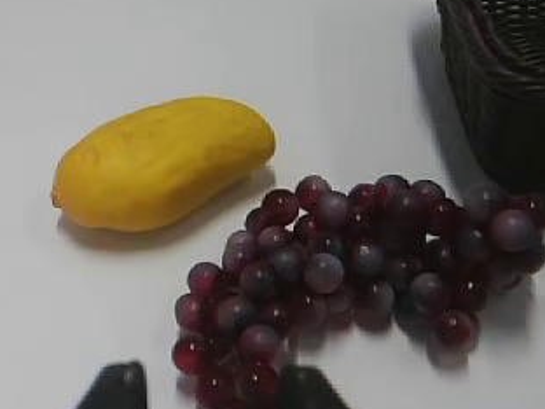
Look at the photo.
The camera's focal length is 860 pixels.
[request] Please determine how far apart the spot at pixel [262, 145] and the dull-yellow fruit located at [161, 163] are.
A. 3 cm B. 6 cm
[reply] B. 6 cm
[request] Depth reading at the grapes located at [348, 287]?
A. 88 cm B. 19 cm C. 41 cm
[reply] C. 41 cm
[request] Can you tell how far the dull-yellow fruit located at [161, 163] is from the camera?
A. 75 cm B. 42 cm
[reply] B. 42 cm
[request] Tell me how far into the scene the spot at pixel [187, 313] sits, measured from the camera.
A. 17 cm B. 38 cm C. 25 cm
[reply] B. 38 cm
[request] Which is nearest the camera out of the spot at pixel [287, 121] and the spot at pixel [184, 182]?
A. the spot at pixel [184, 182] B. the spot at pixel [287, 121]
[reply] A. the spot at pixel [184, 182]
[request] Let me know the depth of the spot at pixel [93, 30].
A. 220 cm B. 435 cm C. 111 cm D. 56 cm
[reply] D. 56 cm
